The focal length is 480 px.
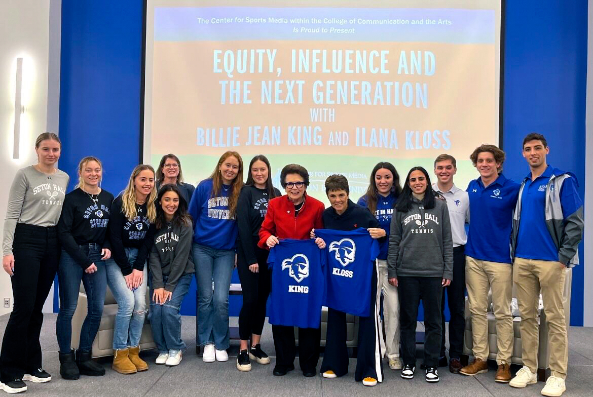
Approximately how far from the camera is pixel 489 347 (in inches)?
140

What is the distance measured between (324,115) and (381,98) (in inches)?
24.9

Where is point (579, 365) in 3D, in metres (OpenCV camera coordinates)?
(2.17, 1.29, 3.71)

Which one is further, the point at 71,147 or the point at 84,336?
the point at 71,147

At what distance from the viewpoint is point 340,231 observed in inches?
125

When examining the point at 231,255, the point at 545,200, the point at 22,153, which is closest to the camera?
the point at 545,200

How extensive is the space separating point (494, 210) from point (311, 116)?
95.1 inches

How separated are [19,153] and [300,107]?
119 inches

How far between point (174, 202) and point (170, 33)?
99.9 inches

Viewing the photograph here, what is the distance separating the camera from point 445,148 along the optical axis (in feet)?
16.9

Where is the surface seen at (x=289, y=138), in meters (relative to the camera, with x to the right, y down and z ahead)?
(-0.08, -0.65, 5.20)

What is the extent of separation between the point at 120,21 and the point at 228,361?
3851 millimetres

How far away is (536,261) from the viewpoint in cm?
308

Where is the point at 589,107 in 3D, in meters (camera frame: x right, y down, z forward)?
(3.06, -0.95, 5.04)

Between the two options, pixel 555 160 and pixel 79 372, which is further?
pixel 555 160

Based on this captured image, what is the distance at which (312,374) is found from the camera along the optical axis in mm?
3275

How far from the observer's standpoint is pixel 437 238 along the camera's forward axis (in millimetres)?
3229

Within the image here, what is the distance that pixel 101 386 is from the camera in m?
3.06

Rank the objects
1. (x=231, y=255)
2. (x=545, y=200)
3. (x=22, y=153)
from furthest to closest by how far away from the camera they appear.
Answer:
(x=22, y=153), (x=231, y=255), (x=545, y=200)

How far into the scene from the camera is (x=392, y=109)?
5137 mm

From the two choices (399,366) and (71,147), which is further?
(71,147)

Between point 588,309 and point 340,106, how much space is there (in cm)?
341

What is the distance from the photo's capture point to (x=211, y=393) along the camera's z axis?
9.77 feet
